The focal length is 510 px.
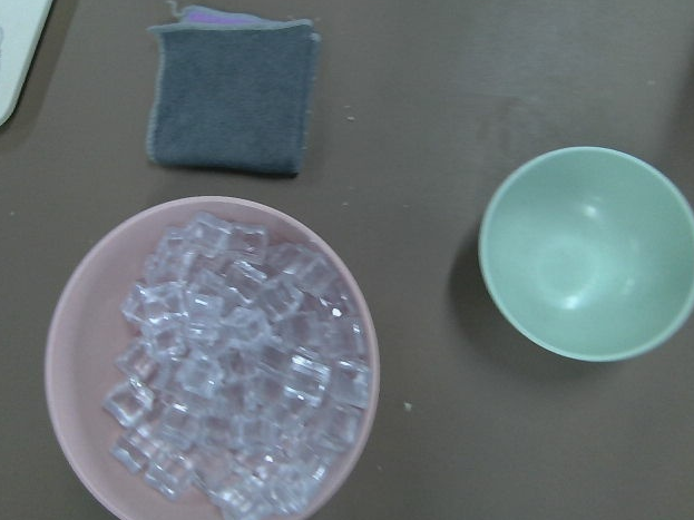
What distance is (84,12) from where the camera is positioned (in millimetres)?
439

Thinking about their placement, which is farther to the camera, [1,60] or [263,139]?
[1,60]

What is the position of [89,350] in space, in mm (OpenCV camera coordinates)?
(-166, 58, 335)

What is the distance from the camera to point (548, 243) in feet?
1.20

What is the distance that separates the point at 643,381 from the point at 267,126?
332 millimetres

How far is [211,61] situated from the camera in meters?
0.41

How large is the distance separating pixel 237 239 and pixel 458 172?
17.4 centimetres

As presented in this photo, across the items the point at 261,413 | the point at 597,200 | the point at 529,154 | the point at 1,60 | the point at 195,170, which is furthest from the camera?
the point at 1,60

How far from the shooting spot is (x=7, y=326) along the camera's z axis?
0.42 meters

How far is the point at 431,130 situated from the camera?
1.299 feet

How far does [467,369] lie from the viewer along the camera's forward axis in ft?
1.23

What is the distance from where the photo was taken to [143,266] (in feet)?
1.15

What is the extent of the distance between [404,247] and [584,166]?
5.28 inches

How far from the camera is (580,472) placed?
36.0 centimetres

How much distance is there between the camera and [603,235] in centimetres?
36.0

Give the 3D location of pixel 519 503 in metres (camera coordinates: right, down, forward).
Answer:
(0.121, 0.171, 0.362)

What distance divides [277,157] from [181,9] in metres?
0.16

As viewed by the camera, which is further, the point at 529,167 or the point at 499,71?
the point at 499,71

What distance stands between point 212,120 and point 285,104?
6.1 cm

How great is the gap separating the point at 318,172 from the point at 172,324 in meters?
0.16

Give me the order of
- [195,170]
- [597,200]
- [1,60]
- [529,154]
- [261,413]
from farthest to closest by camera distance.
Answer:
[1,60] > [195,170] > [529,154] > [597,200] > [261,413]

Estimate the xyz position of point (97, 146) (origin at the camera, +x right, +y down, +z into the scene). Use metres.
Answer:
(-0.206, -0.094, 0.425)

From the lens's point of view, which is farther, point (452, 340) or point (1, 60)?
point (1, 60)
